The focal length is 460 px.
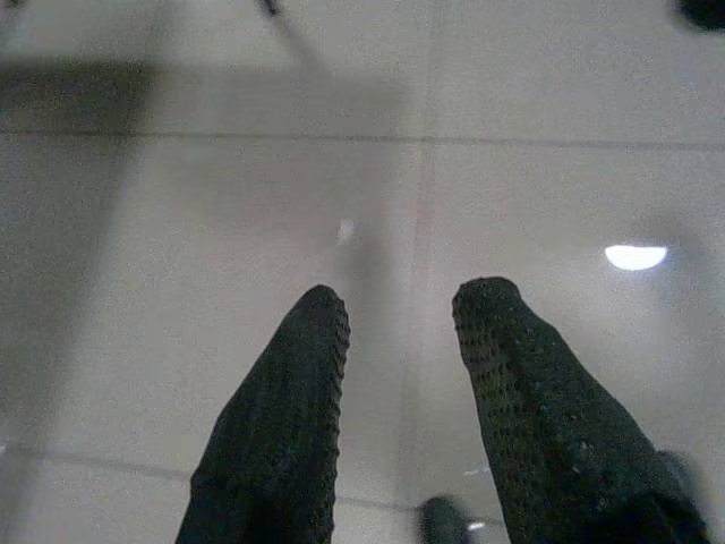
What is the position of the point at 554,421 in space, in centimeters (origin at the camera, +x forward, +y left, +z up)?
(6.1, -2.5, -2.0)

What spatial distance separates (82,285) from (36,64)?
0.48 m

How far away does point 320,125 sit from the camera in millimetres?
832

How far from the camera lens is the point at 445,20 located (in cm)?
85.4

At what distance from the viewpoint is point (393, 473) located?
641mm

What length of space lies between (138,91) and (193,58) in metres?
0.12

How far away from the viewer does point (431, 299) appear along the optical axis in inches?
27.77

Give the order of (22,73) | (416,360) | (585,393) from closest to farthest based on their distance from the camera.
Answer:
(585,393)
(416,360)
(22,73)

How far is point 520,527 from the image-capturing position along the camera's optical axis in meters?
0.07

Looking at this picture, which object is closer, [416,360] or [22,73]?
[416,360]

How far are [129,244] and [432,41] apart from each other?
2.143 feet

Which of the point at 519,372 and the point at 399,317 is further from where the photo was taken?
the point at 399,317

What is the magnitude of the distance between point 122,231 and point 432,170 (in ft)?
1.82

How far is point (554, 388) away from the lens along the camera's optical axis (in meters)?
0.06

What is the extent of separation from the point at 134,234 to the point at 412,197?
494 millimetres

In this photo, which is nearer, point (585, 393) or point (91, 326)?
point (585, 393)

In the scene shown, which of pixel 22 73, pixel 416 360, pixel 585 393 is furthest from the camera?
pixel 22 73

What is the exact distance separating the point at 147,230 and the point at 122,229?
49mm

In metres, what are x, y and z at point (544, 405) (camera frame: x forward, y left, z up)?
(0.063, -0.024, -0.018)

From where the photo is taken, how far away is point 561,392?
0.209ft

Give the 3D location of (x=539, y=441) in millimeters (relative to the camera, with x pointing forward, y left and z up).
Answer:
(61, -23, -23)

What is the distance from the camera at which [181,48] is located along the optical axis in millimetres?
908

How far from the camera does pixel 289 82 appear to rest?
0.86 meters
